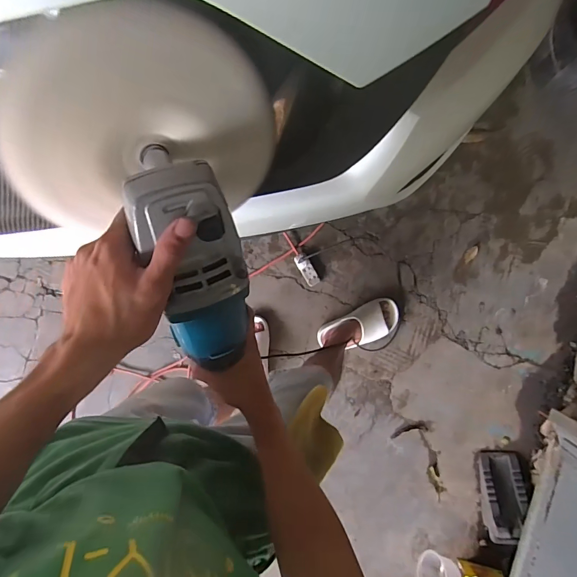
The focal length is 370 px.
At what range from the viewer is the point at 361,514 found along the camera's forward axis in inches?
44.53

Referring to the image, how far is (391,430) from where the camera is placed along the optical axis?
1.174m

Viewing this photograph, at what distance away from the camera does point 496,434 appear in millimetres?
1154

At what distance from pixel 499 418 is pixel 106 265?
4.114 feet

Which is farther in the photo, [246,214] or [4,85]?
[246,214]

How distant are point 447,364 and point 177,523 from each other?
106.9 cm

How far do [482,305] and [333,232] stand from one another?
0.521 metres

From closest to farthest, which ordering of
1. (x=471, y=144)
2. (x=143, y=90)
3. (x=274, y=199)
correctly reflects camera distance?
(x=143, y=90), (x=274, y=199), (x=471, y=144)

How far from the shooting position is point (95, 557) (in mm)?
218

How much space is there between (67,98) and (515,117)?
1.308m

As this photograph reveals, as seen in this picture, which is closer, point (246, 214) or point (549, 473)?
point (246, 214)

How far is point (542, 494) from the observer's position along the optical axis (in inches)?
39.03

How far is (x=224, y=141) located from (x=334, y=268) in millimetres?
877

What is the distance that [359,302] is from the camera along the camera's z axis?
1186 millimetres

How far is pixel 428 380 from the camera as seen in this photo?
1.172m

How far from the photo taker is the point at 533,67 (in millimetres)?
1074

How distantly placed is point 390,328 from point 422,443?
0.385m

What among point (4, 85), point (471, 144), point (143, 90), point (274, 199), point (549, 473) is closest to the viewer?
point (4, 85)

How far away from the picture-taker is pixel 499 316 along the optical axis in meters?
1.148

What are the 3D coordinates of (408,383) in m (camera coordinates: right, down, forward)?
(0.381, 0.303, 1.174)

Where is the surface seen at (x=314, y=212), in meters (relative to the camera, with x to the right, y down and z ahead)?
(0.050, -0.147, 0.712)

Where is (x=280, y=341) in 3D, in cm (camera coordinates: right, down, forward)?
(-2.6, 17.3, 121.1)
